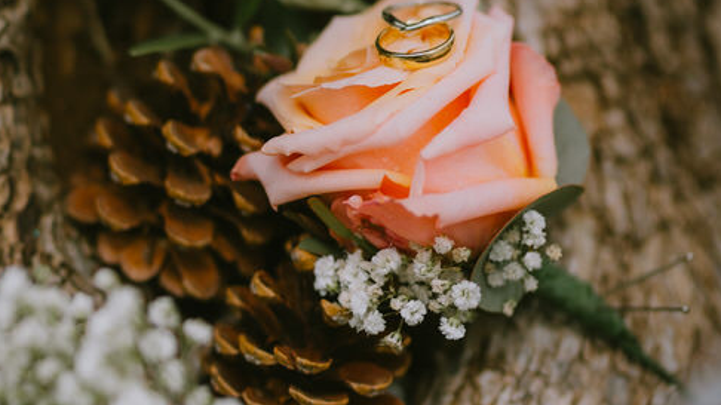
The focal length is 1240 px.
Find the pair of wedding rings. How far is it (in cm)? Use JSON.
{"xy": [416, 27], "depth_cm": 27.3}
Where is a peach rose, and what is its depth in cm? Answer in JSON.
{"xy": [414, 128], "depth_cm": 25.3}
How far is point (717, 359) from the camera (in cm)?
33.7
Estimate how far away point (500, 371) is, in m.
0.31
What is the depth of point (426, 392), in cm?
31.1
